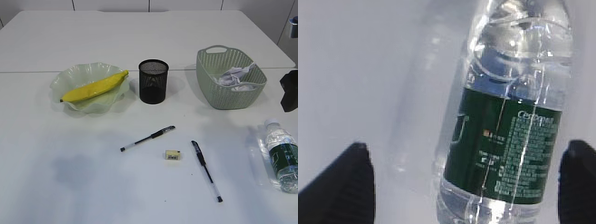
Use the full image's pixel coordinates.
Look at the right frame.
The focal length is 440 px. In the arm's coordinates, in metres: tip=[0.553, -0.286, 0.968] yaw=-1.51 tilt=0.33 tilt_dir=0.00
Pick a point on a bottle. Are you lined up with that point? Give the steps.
Bottle: pixel (513, 106)
Spot straight below the gripper: (454, 73)
Gap right in the image ≈ 0.030 m
Gap up in the image ≈ -0.011 m
Image right, in the arm's axes = (cos(yaw), sin(yaw)) = (cos(-1.51), sin(-1.51)) = (0.061, -0.998)
Image up, in the arm's axes = (-sin(yaw), cos(yaw)) = (0.998, 0.061)
Move = gap right × image right + gap up × image up = 0.030 × (0.061, -0.998) + (-0.011) × (0.998, 0.061) = (-0.009, -0.031) m
Goal = tip + move = (0.553, -0.286) + (-0.009, -0.031) = (0.544, -0.317) m
Distance to move = √((-0.009)² + (-0.031)²) = 0.032 m
Lined up (within 0.02 m)? 0.032 ≥ 0.02, so no
